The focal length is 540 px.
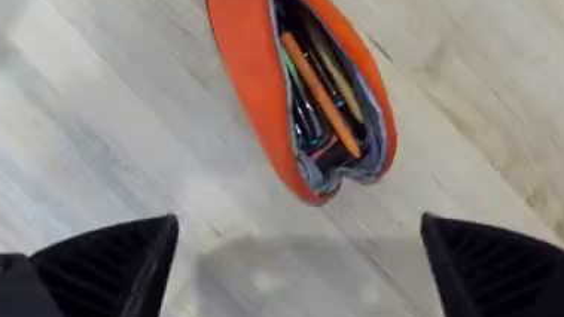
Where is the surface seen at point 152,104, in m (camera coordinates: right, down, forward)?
(-0.109, -0.045, 0.462)

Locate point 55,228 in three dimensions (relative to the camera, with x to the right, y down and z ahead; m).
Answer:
(-0.186, 0.058, 0.449)

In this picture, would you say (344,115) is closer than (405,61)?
Yes

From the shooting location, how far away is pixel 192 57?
18.42 inches

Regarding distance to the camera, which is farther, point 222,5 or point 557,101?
point 557,101

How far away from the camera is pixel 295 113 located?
0.435m

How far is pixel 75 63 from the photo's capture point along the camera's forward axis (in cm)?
46.3

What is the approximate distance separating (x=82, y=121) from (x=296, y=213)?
0.639ft

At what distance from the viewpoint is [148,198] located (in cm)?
45.4

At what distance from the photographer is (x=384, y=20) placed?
478 millimetres

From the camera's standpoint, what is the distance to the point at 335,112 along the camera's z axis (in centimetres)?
43.2

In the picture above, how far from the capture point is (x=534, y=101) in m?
0.477

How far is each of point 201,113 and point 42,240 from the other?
16.7cm

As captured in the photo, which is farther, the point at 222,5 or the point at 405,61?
the point at 405,61

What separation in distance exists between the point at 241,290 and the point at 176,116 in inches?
6.15

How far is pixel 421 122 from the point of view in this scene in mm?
470

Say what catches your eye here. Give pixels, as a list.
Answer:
- bag [293,70]

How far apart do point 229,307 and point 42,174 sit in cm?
19.0
